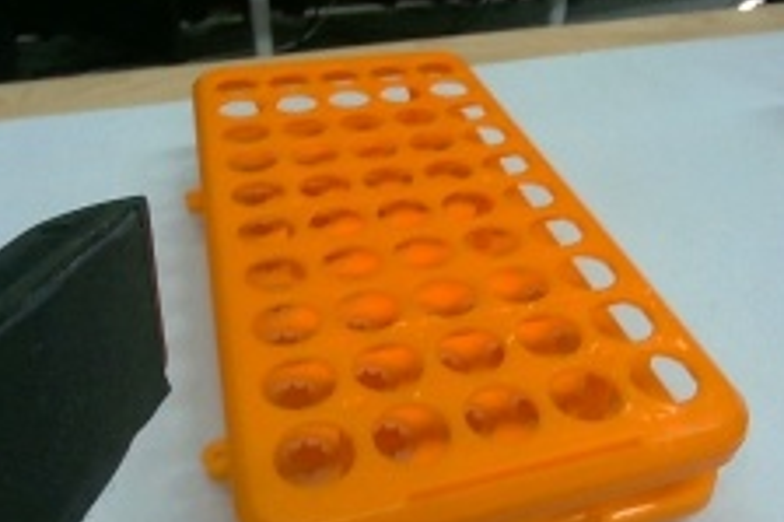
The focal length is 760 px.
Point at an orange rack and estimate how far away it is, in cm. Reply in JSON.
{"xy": [488, 418], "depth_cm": 19.0}
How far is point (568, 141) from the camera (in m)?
0.41
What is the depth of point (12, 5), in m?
1.86
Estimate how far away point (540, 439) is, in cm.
17.8
